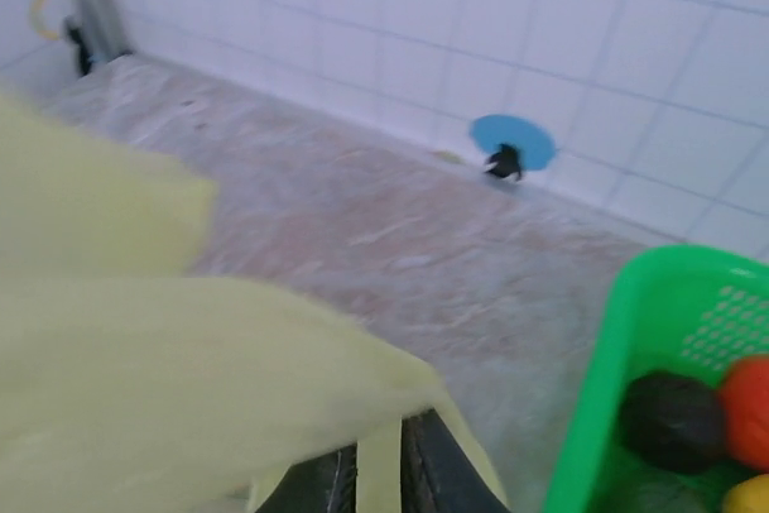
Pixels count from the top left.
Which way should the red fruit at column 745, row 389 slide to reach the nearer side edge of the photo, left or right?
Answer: right
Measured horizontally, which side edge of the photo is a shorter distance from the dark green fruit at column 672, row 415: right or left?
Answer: right
